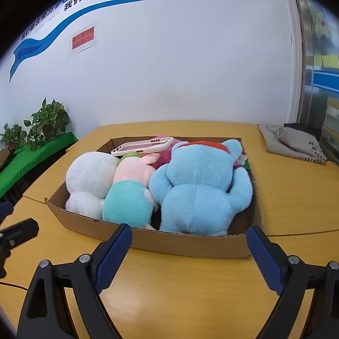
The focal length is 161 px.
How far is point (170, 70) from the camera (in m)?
0.774
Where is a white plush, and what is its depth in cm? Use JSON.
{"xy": [88, 180], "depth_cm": 28.2}
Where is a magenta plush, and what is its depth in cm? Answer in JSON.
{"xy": [164, 154], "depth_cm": 32.7}
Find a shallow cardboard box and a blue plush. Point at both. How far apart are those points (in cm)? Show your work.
Shallow cardboard box: pixel (187, 243), depth ≈ 22.8 cm
Blue plush: pixel (201, 190), depth ≈ 24.9 cm
Gap across the image ≈ 8.0 cm
Depth gap = 24.9 − 22.8 = 2.1 cm
Straight-line distance = √(gap across the image² + depth gap²) = √(8.0² + 2.1²) = 8.3 cm
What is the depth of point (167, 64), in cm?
75.5
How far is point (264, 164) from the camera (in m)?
0.520
